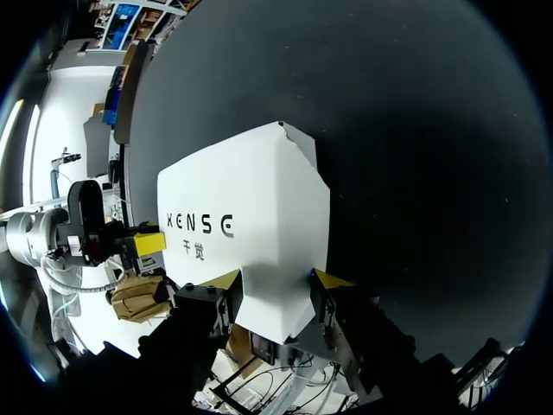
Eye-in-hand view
[request] Estimate how far from the lens point [422, 279] is. Answer in m.
[reply] 0.085 metres.
[request] What's the 3D distance point [230, 357] to point [272, 144] (m)?
[reply] 1.467 metres.
[request] Depth order question: does point [272, 144] come after point [230, 357] going away from the camera?
[reply] Nope.
